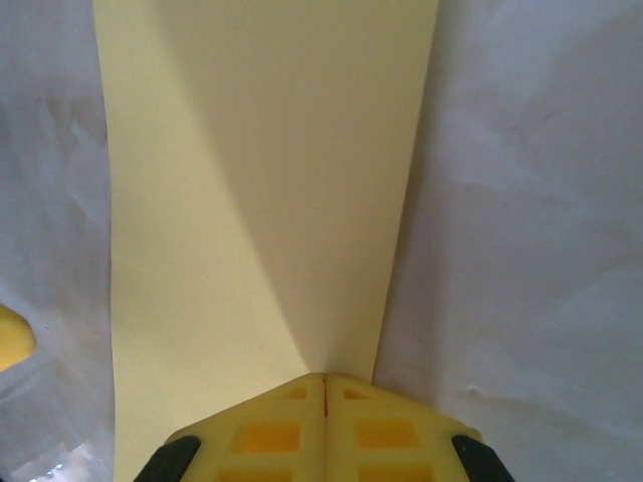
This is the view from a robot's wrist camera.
point 224,166 distance from viewpoint: 9.7 cm.
line length point 313,243 to point 236,144: 3.1 cm.
estimated depth of point 278,16: 8.0 cm.
point 313,243 depth from viewpoint: 8.7 cm.
